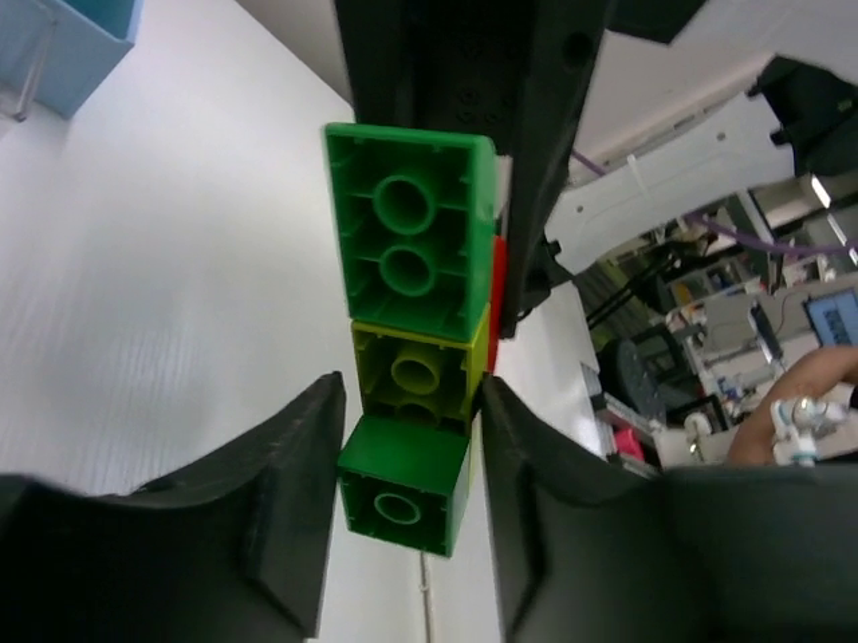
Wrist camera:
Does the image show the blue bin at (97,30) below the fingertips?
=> No.
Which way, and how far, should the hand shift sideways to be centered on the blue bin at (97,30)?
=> 170 millimeters to the left, approximately.
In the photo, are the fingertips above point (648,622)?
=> Yes.
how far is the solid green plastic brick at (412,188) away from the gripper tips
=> Estimated at 61 millimeters.
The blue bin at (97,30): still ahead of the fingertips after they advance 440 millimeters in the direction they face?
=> no
